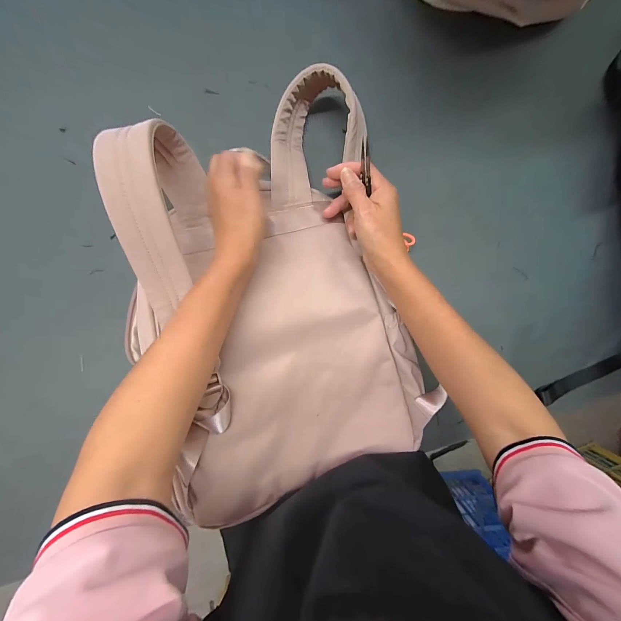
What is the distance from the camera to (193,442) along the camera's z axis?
0.936 ft

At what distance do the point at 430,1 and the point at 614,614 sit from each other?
606mm

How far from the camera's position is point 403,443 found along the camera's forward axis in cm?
32.2

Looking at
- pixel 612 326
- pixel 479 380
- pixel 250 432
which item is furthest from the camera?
pixel 612 326

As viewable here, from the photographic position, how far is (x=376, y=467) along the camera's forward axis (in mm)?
247

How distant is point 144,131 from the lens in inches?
8.30

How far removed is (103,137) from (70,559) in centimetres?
27.5

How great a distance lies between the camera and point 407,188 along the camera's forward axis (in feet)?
1.641

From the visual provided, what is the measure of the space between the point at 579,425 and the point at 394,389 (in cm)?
180.0

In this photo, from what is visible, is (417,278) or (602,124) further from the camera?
(602,124)

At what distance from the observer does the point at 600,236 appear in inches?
16.56

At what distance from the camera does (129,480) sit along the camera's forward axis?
19.0 centimetres

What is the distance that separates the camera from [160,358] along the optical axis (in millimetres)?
212

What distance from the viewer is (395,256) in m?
0.278

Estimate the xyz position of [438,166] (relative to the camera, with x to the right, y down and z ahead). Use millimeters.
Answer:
(216, -243, 464)

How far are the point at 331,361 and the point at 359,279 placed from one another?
105mm

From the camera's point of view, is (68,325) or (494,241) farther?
(68,325)

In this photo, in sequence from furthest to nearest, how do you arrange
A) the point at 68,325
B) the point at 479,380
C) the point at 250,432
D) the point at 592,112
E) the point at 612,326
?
the point at 68,325 > the point at 612,326 > the point at 592,112 > the point at 250,432 > the point at 479,380

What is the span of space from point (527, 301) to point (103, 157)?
552mm

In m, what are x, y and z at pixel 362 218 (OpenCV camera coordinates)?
(0.052, -0.093, 0.277)

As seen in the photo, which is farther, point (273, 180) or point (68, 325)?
point (68, 325)

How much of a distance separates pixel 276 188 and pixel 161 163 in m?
0.118

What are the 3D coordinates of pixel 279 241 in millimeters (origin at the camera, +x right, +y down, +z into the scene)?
(-36, -80, 316)
